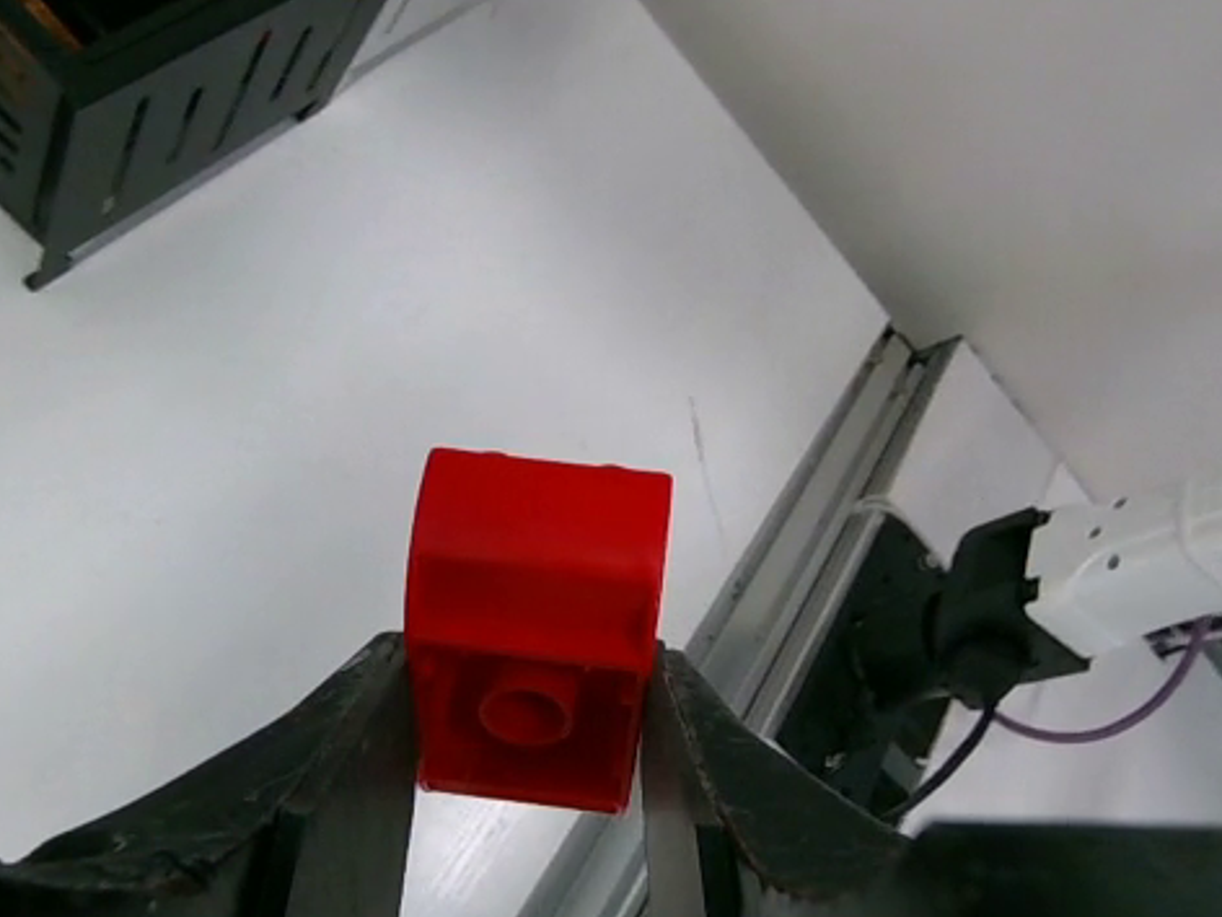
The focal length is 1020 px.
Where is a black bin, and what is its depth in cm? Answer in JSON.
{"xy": [89, 60], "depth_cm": 32.4}
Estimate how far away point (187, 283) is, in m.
0.461
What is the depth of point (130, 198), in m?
0.420
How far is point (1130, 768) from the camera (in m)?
0.784
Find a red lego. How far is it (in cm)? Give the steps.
Location: (537, 560)
Opposite edges: (408, 617), (655, 645)
Apparent size = sqrt((655 - 408)**2 + (645 - 617)**2) = 249 px
Real size ~ 3.3 cm
Depth = focal length * real size / apparent size = 1020 * 3.3 / 249 = 13.5 cm
